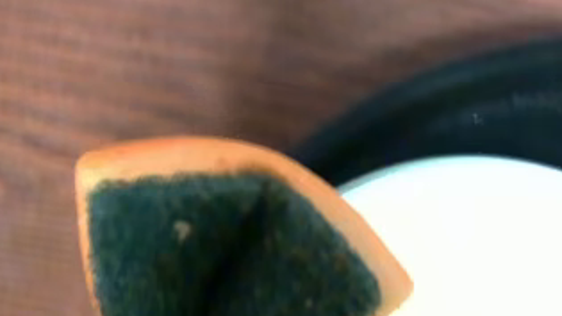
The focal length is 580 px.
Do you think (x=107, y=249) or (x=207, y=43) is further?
(x=207, y=43)

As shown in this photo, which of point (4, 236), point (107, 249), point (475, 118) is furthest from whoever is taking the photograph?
point (475, 118)

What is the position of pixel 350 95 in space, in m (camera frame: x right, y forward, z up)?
(0.026, 0.233, 0.024)

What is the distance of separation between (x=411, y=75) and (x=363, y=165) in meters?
0.045

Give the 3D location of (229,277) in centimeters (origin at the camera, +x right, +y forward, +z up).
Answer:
(-0.8, 8.2, -1.7)

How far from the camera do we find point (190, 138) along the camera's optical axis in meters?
0.221

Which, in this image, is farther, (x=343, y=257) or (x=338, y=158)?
(x=338, y=158)

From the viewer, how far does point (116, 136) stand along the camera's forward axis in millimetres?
219

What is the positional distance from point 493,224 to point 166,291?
0.519ft

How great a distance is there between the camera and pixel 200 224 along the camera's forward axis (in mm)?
83

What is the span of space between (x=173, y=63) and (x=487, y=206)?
0.126m

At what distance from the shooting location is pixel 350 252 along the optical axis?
85 millimetres

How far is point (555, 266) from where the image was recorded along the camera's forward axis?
8.39 inches

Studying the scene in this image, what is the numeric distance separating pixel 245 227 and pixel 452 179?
5.44 inches

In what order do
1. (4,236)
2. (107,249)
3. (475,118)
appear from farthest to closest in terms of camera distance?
1. (475,118)
2. (4,236)
3. (107,249)

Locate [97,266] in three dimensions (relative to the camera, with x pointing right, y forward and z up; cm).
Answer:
(-2.7, 8.1, -1.6)

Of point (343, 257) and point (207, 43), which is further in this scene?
point (207, 43)

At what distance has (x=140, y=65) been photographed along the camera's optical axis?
22.7 centimetres

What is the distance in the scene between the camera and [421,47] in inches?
9.49

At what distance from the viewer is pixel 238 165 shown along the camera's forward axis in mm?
86

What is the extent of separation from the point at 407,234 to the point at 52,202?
5.10 inches

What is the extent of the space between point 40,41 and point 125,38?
0.115 feet

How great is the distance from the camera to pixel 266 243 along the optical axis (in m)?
0.083
